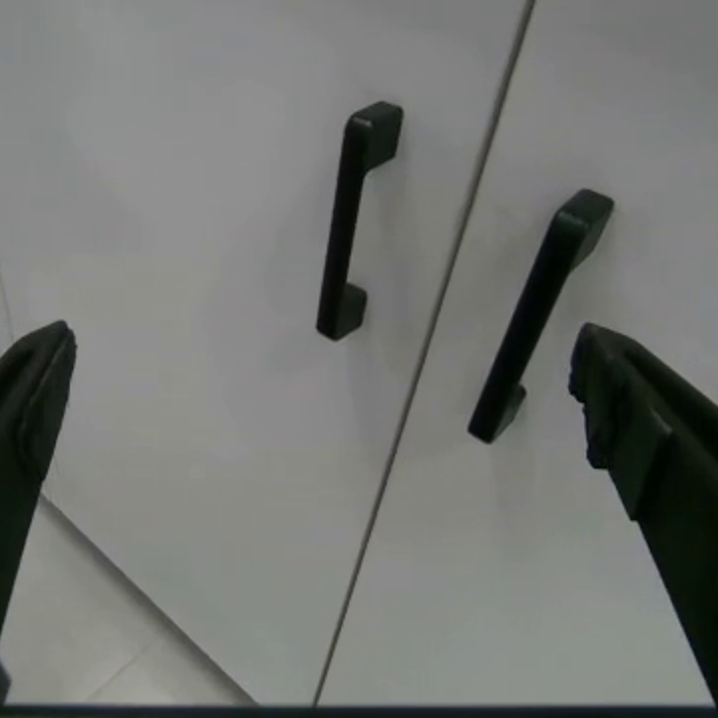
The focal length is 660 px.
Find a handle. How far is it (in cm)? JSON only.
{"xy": [579, 220], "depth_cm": 18.9}
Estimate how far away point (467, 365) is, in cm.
26.5
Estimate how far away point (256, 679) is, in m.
0.56
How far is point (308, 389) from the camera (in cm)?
34.0
